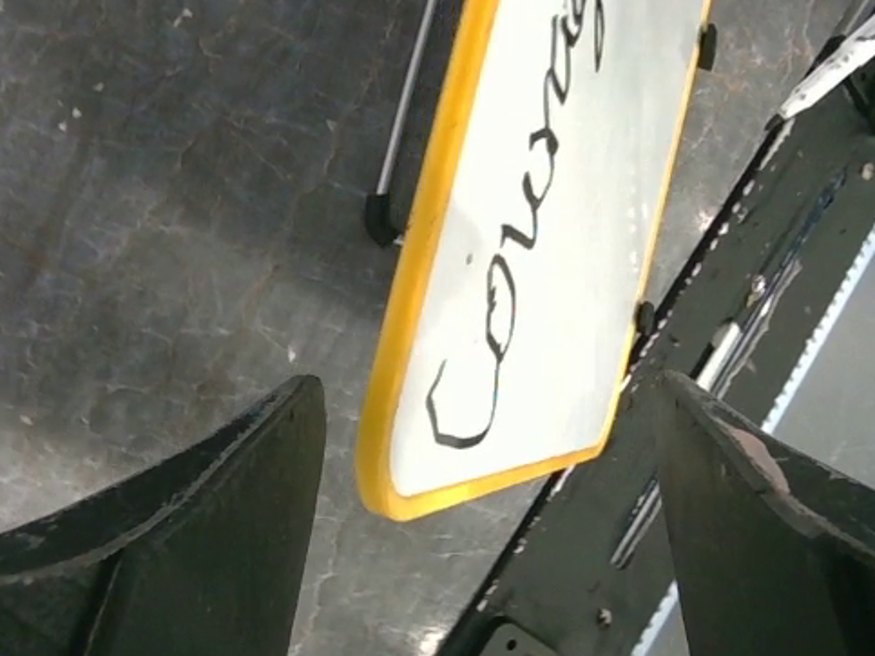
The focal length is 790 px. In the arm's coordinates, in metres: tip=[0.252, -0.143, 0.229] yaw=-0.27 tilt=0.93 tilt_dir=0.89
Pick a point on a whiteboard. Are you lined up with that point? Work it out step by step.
Whiteboard: at (555, 135)
Going straight down, the gripper lands at: (428, 371)
Offset right in the picture ≈ 0.055 m
Offset up in the picture ≈ 0.060 m
Picture right, in the arm's axes = (cos(yaw), sin(yaw)) = (cos(-0.27), sin(-0.27)) = (0.964, -0.267)
Picture up, in the arm's axes = (-sin(yaw), cos(yaw)) = (0.267, 0.964)
Move = offset right · picture right + offset up · picture up = 0.055 · (0.964, -0.267) + 0.060 · (0.267, 0.964) = (0.069, 0.043) m
Goal = tip + move = (0.252, -0.143) + (0.069, 0.043) = (0.321, -0.100) m
Length of the move = √(0.069² + 0.043²) = 0.081 m
Lined up (within 0.02 m)? 0.081 ≥ 0.02, so no
